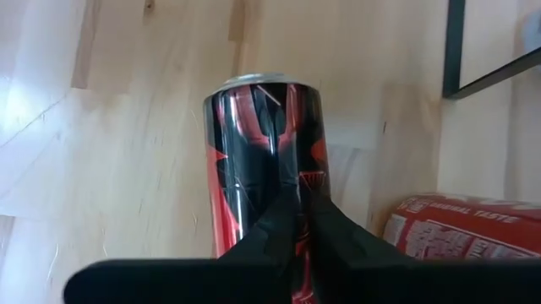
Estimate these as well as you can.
* **shift to point the gripper at the red-and-black cola can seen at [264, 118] (cm):** left: 1.4, up: 3.0
* **gripper advance to level with the red-and-black cola can (cm):** 1.6
